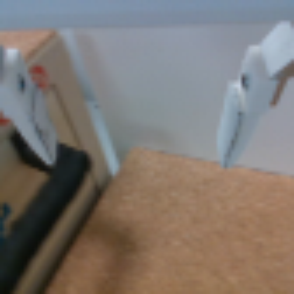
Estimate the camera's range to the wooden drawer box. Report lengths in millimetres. 431 millimeters
